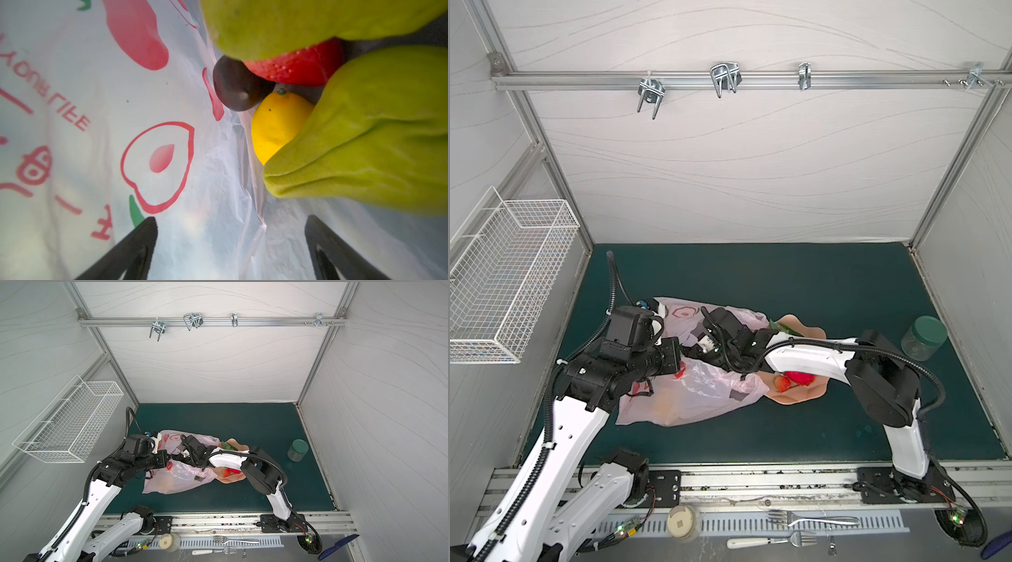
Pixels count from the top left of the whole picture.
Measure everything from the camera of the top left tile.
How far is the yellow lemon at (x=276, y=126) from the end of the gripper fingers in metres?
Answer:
0.071 m
